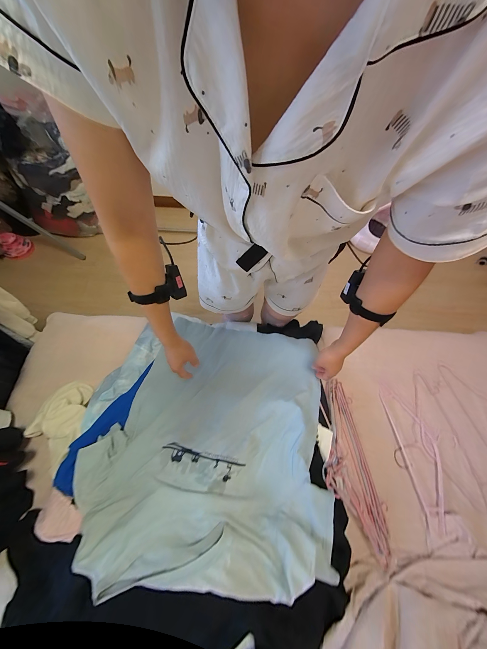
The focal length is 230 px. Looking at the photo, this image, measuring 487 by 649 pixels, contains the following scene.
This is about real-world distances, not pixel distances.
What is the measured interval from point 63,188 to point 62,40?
1691mm

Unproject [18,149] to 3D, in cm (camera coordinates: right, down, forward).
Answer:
(-129.5, -101.1, 132.8)

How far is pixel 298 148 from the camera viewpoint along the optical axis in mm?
180

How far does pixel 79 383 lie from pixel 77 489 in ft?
0.954

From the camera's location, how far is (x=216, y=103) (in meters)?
0.170

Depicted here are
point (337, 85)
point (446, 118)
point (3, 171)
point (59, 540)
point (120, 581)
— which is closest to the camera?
point (337, 85)

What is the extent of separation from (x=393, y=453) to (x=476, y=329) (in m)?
1.218

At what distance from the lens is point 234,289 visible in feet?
1.981

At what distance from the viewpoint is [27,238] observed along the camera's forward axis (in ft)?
5.502

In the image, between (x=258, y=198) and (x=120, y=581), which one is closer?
(x=258, y=198)

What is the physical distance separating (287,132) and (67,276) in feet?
6.529

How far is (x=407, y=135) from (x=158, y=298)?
386 mm

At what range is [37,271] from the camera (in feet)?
5.364

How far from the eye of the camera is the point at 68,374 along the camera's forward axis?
752mm

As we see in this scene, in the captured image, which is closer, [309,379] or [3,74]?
[309,379]

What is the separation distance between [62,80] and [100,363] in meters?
0.756

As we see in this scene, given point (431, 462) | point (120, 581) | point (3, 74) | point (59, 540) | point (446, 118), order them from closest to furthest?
point (446, 118) < point (120, 581) < point (59, 540) < point (431, 462) < point (3, 74)

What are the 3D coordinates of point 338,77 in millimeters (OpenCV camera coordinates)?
(59, -155, 145)

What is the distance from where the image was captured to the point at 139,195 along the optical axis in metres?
0.293

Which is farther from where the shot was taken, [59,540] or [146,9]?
[59,540]

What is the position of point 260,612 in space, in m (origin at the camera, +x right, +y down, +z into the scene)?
(0.030, 0.527, 0.422)

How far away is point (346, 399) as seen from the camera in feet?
2.480

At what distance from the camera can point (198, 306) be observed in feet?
4.441
